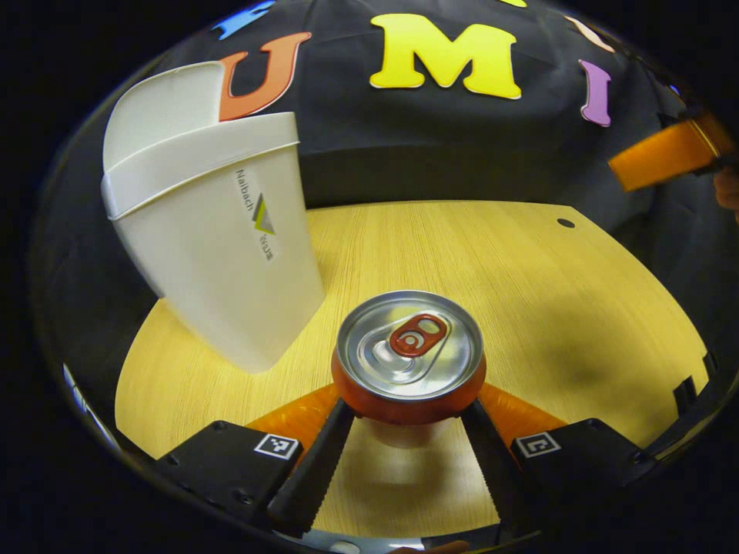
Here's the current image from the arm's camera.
Relative to the camera, the table at (536, 277) sits at a depth of 0.338 meters.
The bin at (217, 231) sits 0.163 meters from the camera.
Given the pop can at (409, 358) and point (322, 275), the farther one from the lens is point (322, 275).
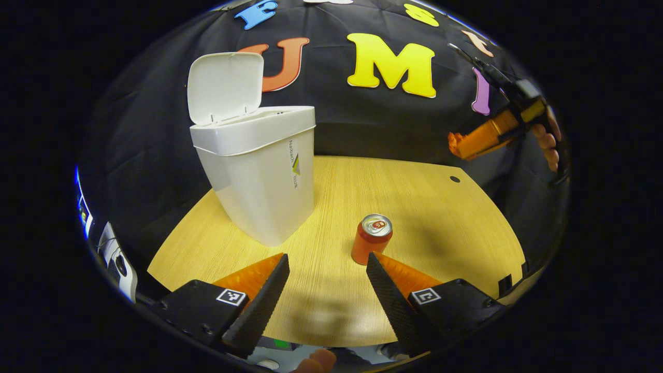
Relative to the camera, the red pop can at (372, 239) sits at a depth of 0.230 meters.
The white garbage bin at (259, 176) sits 0.213 meters from the camera.
Given the wooden table at (414, 207) and point (337, 106), the farther one from the lens is point (337, 106).
